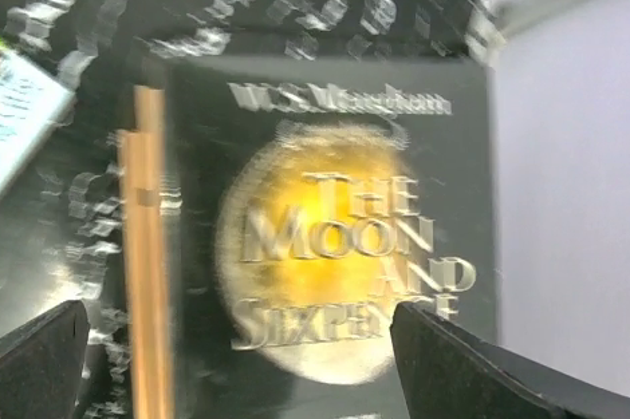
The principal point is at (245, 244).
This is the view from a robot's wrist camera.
**Estimate the position of the black gold-disc book with respect to the gripper's fingertips: three numbers x, y, z in inches, camera axes x right, y down, z forward.**
(1.4, -1.8, 2.8)

